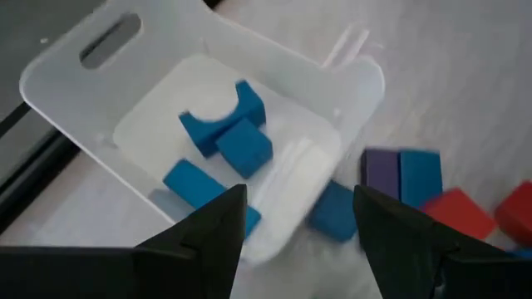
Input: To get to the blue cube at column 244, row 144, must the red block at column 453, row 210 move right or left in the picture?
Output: left
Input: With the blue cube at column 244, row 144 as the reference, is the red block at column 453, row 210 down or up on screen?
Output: down
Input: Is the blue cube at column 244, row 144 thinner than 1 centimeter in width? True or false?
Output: false
